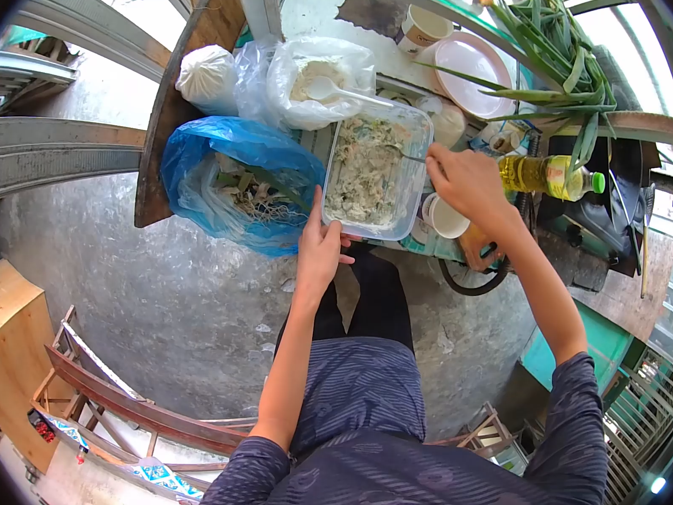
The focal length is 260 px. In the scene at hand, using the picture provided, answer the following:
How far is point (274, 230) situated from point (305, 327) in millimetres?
166

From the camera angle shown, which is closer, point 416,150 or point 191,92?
point 191,92

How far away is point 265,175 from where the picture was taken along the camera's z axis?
0.361m

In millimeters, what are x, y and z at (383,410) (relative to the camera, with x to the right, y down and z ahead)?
(77, 261, 368)

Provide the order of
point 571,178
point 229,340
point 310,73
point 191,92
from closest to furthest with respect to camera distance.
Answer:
point 191,92 < point 310,73 < point 571,178 < point 229,340

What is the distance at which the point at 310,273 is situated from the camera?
1.010 ft

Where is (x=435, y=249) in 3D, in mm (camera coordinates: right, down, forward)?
(195, -6, 489)

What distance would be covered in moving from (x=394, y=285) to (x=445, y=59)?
619mm

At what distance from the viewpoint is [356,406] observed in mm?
363

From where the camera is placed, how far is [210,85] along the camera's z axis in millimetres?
213

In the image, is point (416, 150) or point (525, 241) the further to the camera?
point (416, 150)

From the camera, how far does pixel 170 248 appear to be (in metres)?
1.195

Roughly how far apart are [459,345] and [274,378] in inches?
72.90

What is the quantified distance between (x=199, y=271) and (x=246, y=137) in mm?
1214

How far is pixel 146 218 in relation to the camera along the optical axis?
0.243 metres

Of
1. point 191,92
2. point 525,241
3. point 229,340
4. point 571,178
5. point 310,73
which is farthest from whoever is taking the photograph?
point 229,340

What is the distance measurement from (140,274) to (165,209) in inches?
52.68

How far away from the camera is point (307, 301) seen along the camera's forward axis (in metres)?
0.306

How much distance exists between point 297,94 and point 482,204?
275 mm

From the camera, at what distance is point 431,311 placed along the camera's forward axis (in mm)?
1527

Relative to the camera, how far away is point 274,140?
0.266 metres

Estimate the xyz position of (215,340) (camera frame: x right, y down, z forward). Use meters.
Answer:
(-0.747, 0.544, 1.414)

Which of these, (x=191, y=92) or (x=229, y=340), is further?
(x=229, y=340)
